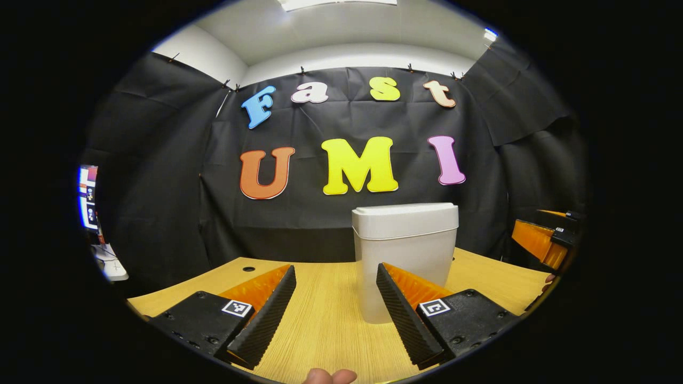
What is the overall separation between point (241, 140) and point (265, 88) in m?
0.36

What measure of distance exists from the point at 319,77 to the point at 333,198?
0.75 metres

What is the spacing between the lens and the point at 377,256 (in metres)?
0.24

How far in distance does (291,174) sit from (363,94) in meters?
0.58

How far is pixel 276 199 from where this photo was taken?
69.5 centimetres

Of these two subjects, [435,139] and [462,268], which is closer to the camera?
[462,268]

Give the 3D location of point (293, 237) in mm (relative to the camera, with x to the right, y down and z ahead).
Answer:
(-195, 200, 680)

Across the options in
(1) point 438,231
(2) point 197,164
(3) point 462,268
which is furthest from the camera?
(2) point 197,164

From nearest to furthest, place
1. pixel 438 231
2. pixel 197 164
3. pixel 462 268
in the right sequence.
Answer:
pixel 438 231 < pixel 462 268 < pixel 197 164

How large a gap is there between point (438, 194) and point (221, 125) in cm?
116.3

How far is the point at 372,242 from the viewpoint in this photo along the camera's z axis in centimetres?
23.9

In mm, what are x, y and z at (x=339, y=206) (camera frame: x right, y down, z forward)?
(-2, 54, 712)

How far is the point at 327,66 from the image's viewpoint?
28.63 inches

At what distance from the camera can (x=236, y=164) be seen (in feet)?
2.28

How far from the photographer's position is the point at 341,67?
71.1 cm

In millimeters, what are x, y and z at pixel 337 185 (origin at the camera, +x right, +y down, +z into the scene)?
(-11, -48, 720)

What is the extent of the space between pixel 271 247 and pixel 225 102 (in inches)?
36.66

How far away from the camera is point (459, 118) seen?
2.221 feet

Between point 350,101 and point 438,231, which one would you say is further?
point 350,101

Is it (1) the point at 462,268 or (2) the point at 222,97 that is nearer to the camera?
(1) the point at 462,268

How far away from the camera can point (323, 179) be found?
0.72 metres

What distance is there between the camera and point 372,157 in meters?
0.73

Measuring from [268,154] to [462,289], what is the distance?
0.94 metres
